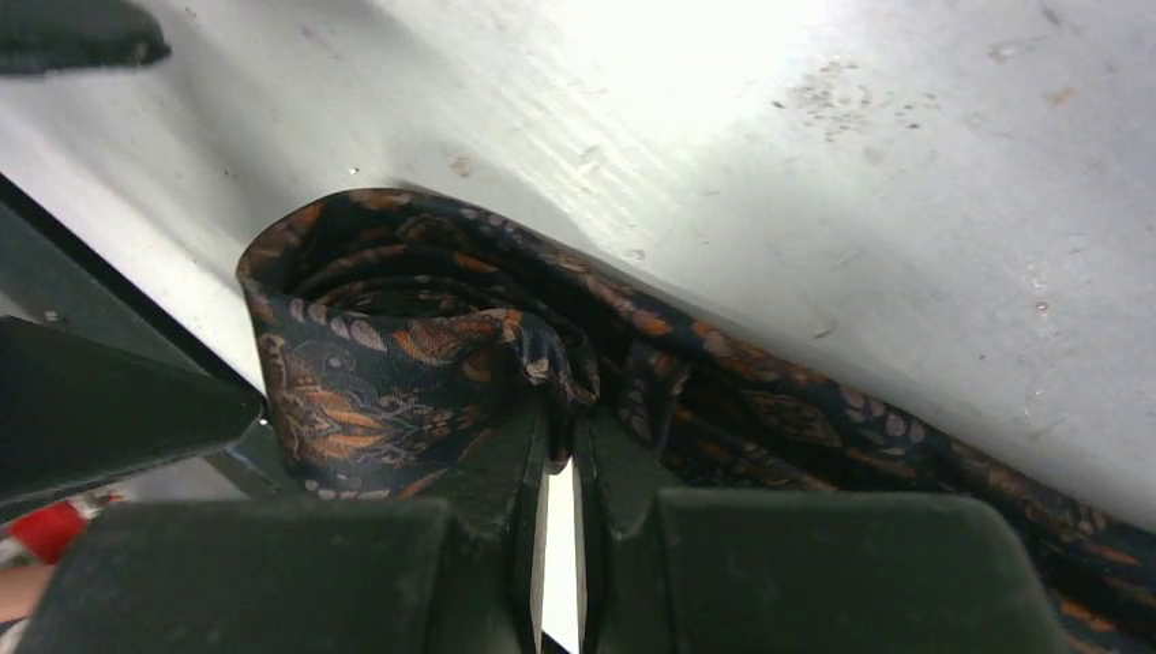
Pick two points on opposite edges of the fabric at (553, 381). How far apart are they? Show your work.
True size ≈ 14.8 cm
Edges: (252, 320), (1032, 480)
Size in pixels = √((1032 - 252)² + (480 - 320)²) = 796 px
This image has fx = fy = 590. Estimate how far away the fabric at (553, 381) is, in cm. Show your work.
Depth = focal length × true size / size in pixels = 590 × 14.8 / 796 = 11.0 cm
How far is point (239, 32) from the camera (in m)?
0.14
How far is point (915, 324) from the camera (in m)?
0.10
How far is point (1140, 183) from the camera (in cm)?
7.4
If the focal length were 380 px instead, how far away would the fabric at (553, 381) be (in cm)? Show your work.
Depth = focal length × true size / size in pixels = 380 × 14.8 / 796 = 7.1 cm
